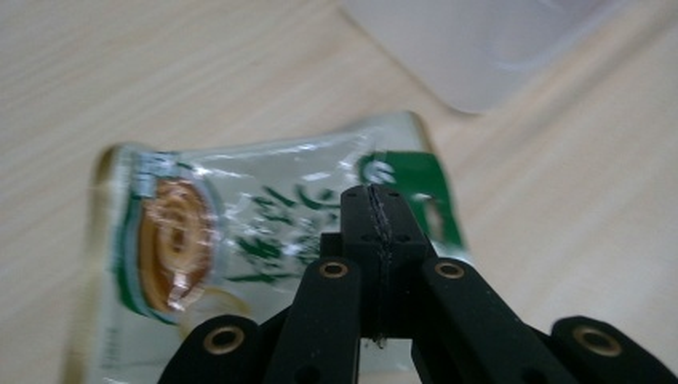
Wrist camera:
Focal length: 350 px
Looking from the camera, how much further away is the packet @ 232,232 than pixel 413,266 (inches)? ~3.2 inches
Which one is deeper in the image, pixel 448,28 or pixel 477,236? Pixel 448,28
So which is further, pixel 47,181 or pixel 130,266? Pixel 47,181
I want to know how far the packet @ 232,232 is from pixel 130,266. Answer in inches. ~1.9 inches
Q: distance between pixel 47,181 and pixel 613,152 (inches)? ~12.4 inches
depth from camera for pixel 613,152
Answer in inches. ~7.7 inches
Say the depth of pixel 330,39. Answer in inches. ~8.9 inches
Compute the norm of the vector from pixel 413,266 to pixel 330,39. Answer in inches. ~7.5 inches
